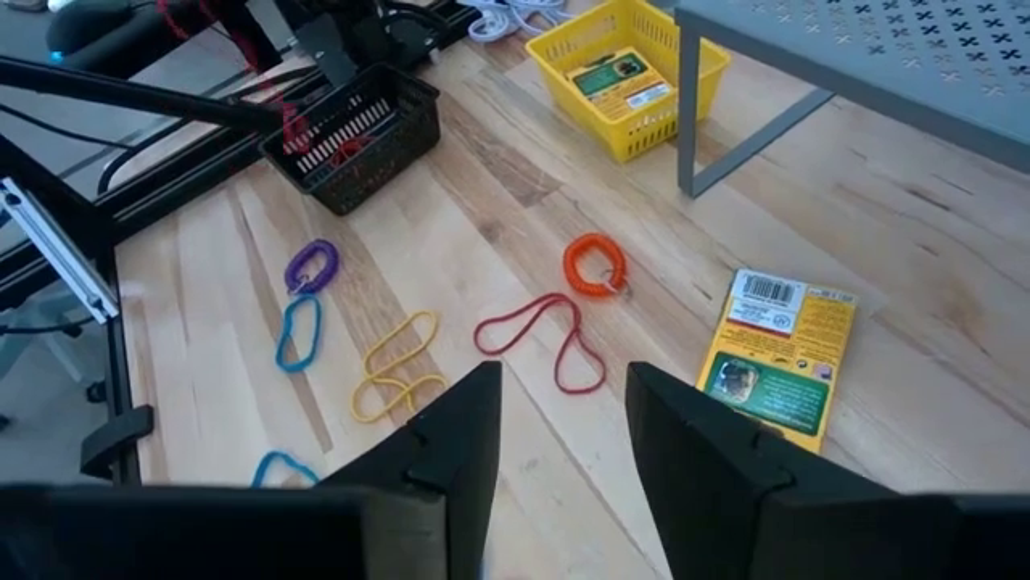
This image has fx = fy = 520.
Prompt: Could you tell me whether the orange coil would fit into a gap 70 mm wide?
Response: yes

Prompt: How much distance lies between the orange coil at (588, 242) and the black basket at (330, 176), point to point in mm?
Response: 233

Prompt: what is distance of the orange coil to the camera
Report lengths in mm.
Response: 403

